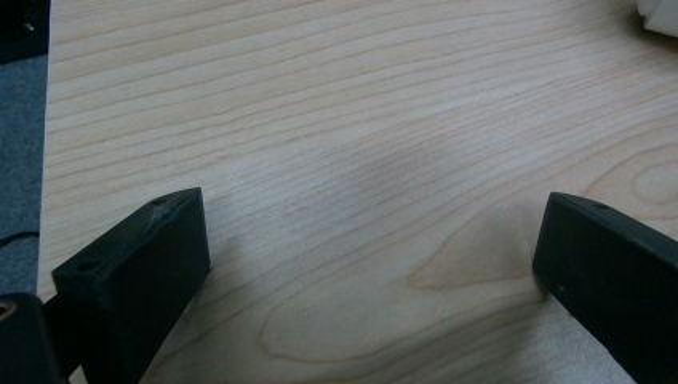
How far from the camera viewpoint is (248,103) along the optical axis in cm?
12.4

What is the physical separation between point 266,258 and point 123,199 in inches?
1.98

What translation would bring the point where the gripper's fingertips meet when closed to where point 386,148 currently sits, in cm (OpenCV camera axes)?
(0.6, -2.2, 0.1)

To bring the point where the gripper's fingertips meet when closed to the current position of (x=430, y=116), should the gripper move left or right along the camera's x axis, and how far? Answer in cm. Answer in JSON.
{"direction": "right", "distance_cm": 2.2}

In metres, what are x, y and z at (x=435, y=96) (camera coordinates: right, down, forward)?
(0.034, -0.034, 0.123)

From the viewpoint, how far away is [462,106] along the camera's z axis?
0.12m

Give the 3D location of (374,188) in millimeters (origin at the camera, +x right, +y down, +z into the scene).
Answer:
(11, -1, 108)

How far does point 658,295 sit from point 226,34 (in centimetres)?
15.1

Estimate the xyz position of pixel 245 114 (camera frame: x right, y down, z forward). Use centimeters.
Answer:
(-3.3, -2.7, 12.1)

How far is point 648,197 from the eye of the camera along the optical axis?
0.345ft

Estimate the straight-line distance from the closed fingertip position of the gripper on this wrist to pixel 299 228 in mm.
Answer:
24

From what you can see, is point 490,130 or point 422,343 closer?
point 422,343

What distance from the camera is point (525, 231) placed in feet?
0.33

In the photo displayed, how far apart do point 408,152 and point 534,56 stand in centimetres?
6.7

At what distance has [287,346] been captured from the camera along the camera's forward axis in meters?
0.09

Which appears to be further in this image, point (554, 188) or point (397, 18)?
point (397, 18)

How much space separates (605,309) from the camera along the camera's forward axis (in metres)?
0.07

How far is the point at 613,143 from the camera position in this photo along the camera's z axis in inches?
4.47

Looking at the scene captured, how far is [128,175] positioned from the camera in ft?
0.37

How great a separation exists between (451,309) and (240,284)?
0.190 ft

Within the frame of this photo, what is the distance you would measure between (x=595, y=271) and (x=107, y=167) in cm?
13.7

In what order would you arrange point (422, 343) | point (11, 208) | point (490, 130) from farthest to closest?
point (11, 208) → point (490, 130) → point (422, 343)

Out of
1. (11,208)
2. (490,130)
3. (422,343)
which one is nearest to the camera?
(422,343)

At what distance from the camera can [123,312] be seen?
5.9 cm

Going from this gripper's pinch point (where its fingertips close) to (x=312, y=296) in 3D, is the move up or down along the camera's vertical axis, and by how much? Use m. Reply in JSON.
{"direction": "down", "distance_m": 0.021}

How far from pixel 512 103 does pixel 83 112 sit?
0.15 metres

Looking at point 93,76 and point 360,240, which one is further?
point 93,76
